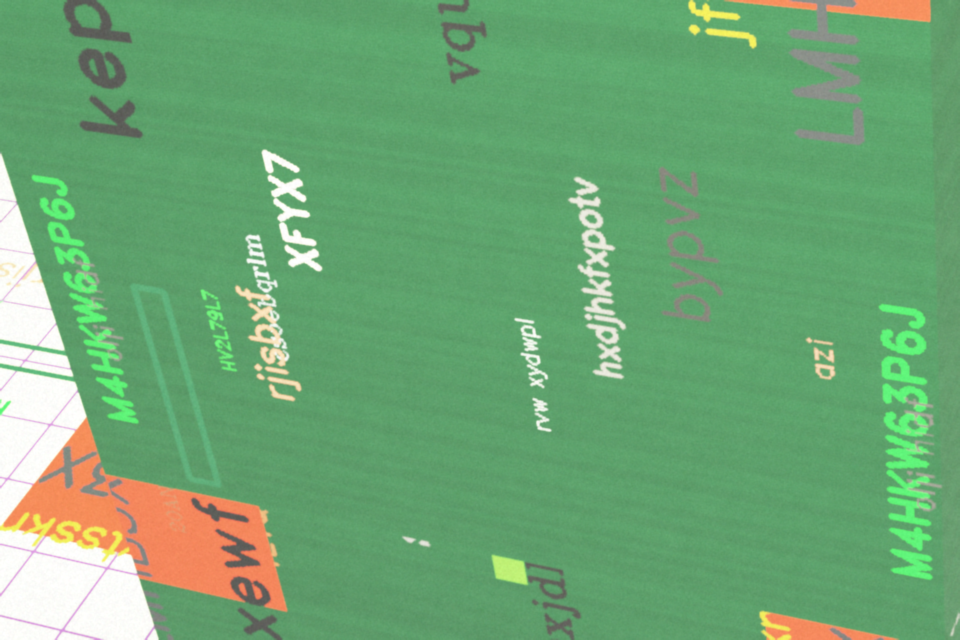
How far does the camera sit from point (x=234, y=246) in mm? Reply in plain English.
The photo places point (x=234, y=246) at a depth of 469 mm.
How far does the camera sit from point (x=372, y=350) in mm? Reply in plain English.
The photo places point (x=372, y=350) at a depth of 472 mm.
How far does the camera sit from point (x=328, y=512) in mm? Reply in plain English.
The photo places point (x=328, y=512) at a depth of 510 mm.
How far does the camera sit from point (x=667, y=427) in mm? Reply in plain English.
The photo places point (x=667, y=427) at a depth of 451 mm.
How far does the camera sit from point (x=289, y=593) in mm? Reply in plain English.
The photo places point (x=289, y=593) at a depth of 535 mm.
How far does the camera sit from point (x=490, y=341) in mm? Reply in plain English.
The photo places point (x=490, y=341) at a depth of 456 mm.
